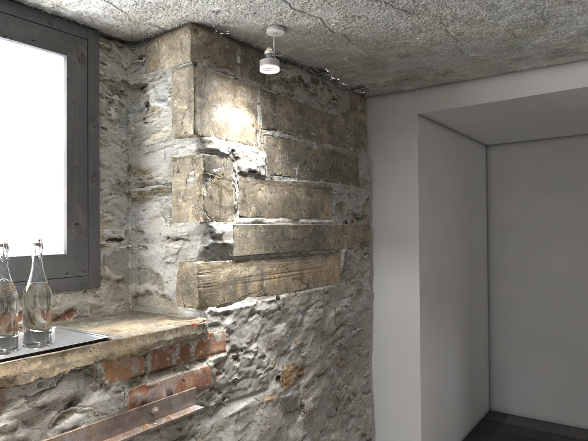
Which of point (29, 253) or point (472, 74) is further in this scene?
point (472, 74)

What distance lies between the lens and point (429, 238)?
290 cm

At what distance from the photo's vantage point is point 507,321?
379 cm

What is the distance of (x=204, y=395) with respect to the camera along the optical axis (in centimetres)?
182

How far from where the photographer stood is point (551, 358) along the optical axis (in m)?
3.62

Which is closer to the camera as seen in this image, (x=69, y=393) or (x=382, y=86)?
(x=69, y=393)

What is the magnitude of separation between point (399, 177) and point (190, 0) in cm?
156

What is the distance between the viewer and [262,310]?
210 centimetres

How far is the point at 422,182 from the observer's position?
2820 millimetres

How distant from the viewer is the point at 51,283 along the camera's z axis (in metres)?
1.76

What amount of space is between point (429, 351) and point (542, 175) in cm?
168

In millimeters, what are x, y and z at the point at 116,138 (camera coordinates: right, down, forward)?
(-691, -321, 1986)

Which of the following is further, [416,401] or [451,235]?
[451,235]

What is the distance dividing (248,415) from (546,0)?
6.08ft

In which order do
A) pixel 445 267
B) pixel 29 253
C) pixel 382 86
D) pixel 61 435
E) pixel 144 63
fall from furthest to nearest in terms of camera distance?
1. pixel 445 267
2. pixel 382 86
3. pixel 144 63
4. pixel 29 253
5. pixel 61 435

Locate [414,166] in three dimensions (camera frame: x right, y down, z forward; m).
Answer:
(0.66, -0.29, 2.78)

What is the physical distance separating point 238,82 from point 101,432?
4.34ft

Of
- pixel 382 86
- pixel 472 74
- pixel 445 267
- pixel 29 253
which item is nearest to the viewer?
pixel 29 253

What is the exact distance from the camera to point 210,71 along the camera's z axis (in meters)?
1.89

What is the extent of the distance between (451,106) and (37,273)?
6.96 ft

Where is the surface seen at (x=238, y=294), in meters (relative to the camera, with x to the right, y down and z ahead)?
(-0.22, 0.29, 1.99)

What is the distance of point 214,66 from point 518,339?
3.05 m

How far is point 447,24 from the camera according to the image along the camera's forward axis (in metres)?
1.90
